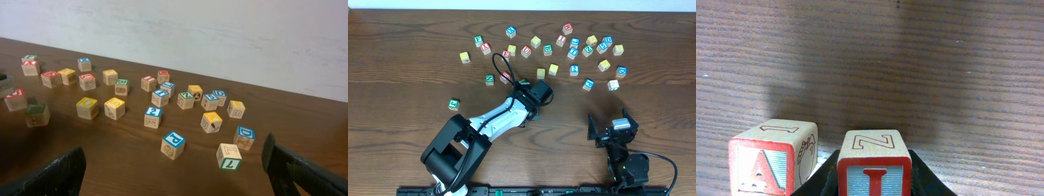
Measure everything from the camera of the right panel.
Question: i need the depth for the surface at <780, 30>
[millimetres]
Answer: 97 millimetres.

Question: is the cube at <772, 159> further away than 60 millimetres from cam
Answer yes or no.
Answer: Yes.

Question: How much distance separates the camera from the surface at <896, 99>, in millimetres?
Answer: 101 millimetres.

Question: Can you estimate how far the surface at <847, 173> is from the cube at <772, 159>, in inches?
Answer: 1.4 inches.

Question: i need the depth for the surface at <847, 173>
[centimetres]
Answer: 7.2 centimetres.

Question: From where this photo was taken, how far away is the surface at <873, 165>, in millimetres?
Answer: 72 millimetres.

